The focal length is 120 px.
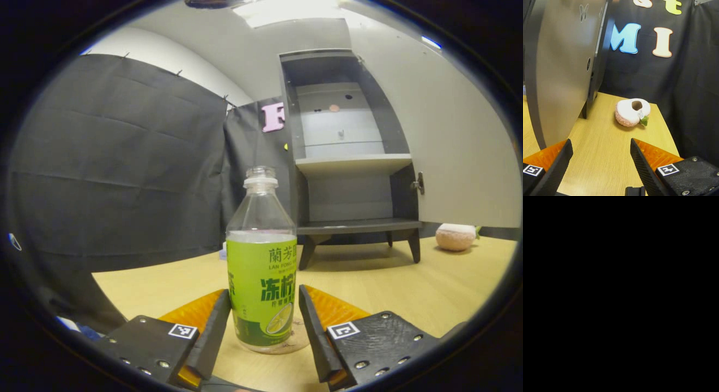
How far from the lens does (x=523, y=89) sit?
17.84 inches

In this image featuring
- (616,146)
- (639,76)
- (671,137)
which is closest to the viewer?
(616,146)

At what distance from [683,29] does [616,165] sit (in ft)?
3.822

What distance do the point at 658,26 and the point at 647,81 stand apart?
545mm

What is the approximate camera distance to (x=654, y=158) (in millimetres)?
103

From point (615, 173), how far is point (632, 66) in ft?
2.613

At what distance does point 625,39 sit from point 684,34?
558 millimetres

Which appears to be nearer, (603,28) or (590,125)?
(603,28)

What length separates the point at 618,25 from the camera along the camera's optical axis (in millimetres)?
774

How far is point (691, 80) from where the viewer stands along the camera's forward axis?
2.654 feet

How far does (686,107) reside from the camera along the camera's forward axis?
83.6 cm

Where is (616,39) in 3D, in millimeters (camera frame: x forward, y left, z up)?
(807, 16, 492)

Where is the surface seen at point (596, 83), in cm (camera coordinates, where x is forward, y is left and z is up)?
(47.3, 9.7, 6.6)

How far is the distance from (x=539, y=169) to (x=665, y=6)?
1.314 meters

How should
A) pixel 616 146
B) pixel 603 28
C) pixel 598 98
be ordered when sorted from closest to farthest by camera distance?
pixel 603 28, pixel 616 146, pixel 598 98

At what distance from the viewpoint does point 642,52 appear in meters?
0.855

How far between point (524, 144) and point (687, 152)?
0.992 metres

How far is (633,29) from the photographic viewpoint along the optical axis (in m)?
0.791

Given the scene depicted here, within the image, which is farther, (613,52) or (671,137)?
(613,52)

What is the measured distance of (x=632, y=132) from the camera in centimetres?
51.9

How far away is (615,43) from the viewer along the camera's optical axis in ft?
2.670

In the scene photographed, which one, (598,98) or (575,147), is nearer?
(575,147)

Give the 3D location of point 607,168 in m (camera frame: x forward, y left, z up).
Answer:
(0.316, 0.030, -0.253)
